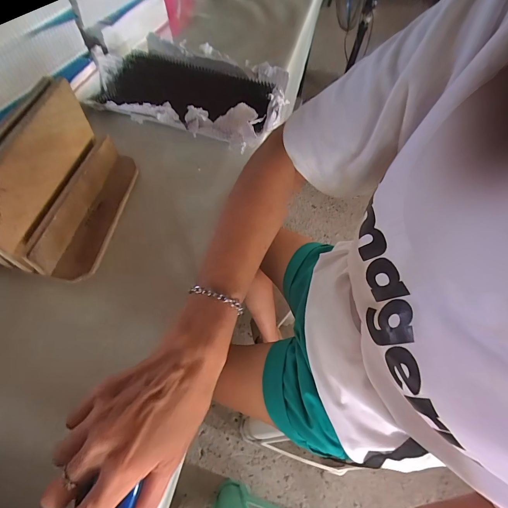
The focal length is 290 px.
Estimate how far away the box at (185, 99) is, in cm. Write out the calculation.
Edge pixels: (91, 54), (282, 111)
Physical size: about 33.8 cm
Size in the image = sqrt((282 - 91)^2 + (111 - 54)^2) = 199 px
Depth = focal length * physical size / size in the image = 290 * 33.8 / 199 = 49.3 cm
